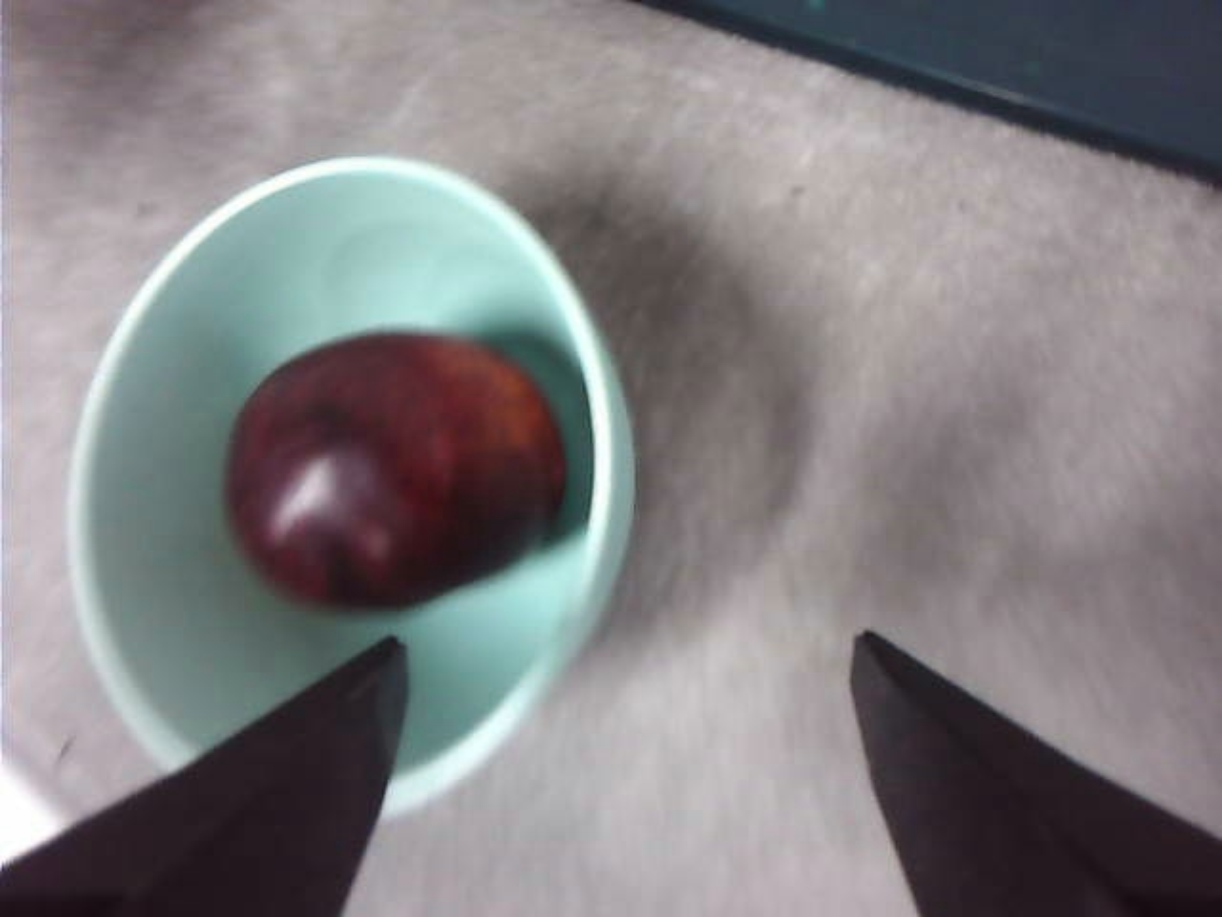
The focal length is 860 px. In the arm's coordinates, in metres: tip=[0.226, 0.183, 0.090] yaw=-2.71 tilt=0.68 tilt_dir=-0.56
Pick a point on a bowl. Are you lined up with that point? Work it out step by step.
Bowl: pixel (245, 646)
Where the gripper would land if it went straight down: (754, 648)
Gap right in the picture ≈ -0.098 m
Gap up in the picture ≈ -0.001 m
Picture right, in the arm's axes = (cos(yaw), sin(yaw)) = (cos(-2.71), sin(-2.71)) = (-0.908, -0.418)
Picture up, in the arm's axes = (-sin(yaw), cos(yaw)) = (0.418, -0.908)
Move = gap right * picture right + gap up * picture up = -0.098 * (-0.908, -0.418) + (-0.001) * (0.418, -0.908) = (0.089, 0.042) m
Goal = tip + move = (0.226, 0.183) + (0.089, 0.042) = (0.315, 0.225) m
Distance to move = sqrt(0.089^2 + 0.042^2) = 0.098 m
Lined up (within 0.02 m)? 0.098 >= 0.02, so no
